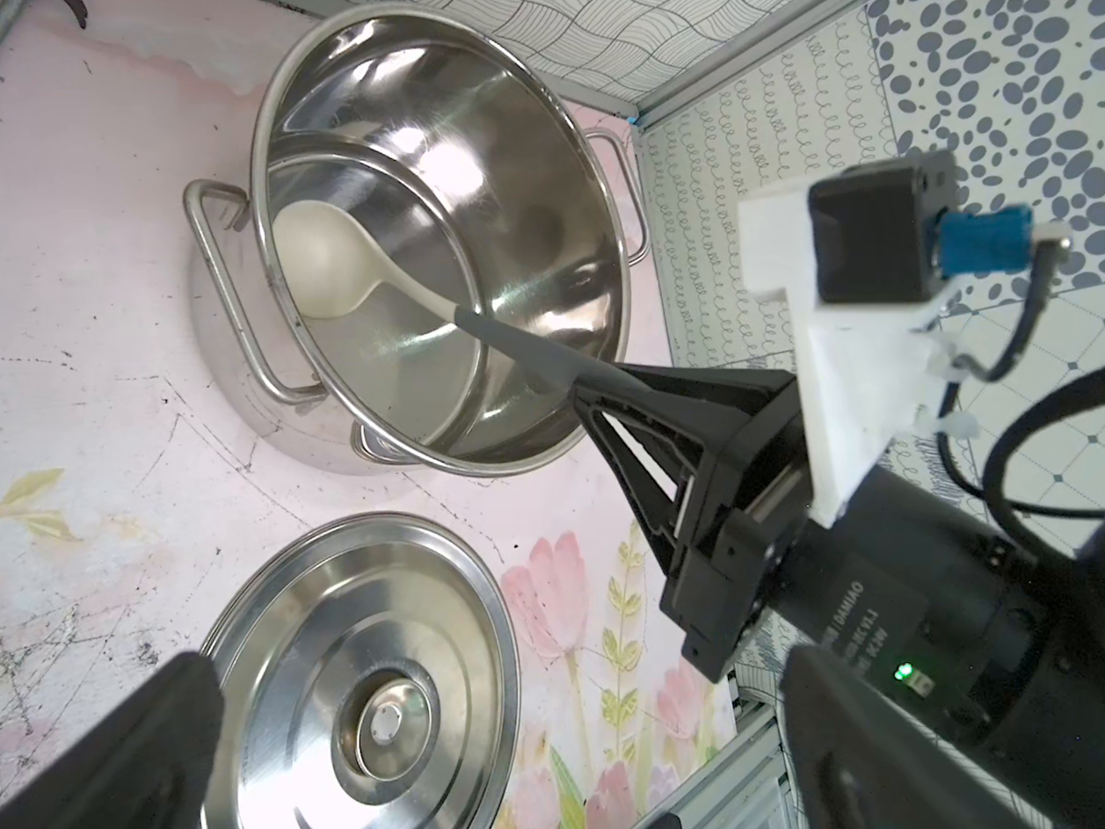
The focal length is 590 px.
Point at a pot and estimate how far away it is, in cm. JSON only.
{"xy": [414, 128], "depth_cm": 45.9}
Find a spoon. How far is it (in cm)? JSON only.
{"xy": [331, 257], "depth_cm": 39.1}
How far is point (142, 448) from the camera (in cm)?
36.6
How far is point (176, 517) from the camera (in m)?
0.370
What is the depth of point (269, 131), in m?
0.273
